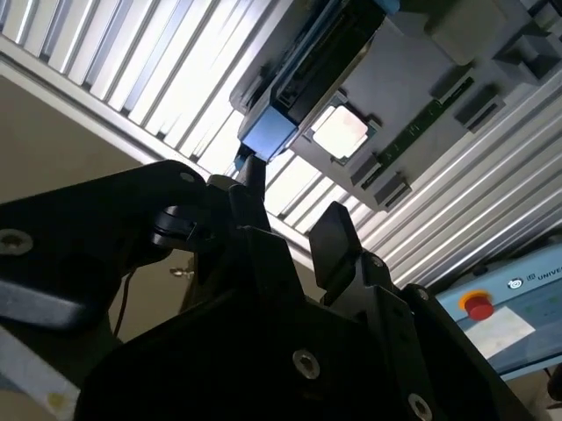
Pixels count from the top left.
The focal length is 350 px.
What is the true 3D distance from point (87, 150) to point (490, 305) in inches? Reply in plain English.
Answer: It's about 19.0 inches.
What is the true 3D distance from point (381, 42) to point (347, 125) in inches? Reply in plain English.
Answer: It's about 3.0 inches.
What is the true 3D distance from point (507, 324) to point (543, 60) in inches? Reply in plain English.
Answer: It's about 12.9 inches.
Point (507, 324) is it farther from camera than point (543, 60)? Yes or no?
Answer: Yes.
